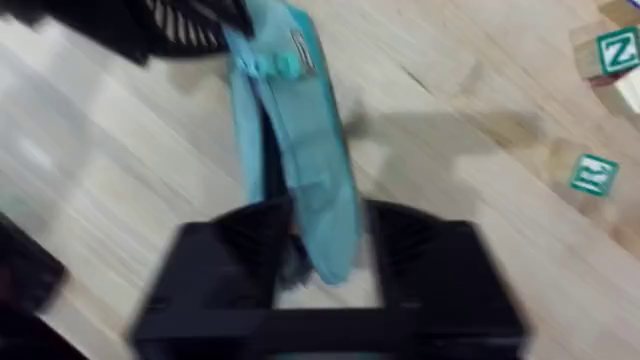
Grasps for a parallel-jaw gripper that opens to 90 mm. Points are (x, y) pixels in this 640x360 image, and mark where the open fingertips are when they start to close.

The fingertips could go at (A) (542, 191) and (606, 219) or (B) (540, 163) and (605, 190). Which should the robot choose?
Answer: B

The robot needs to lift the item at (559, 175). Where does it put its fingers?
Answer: [[555, 204], [607, 142]]

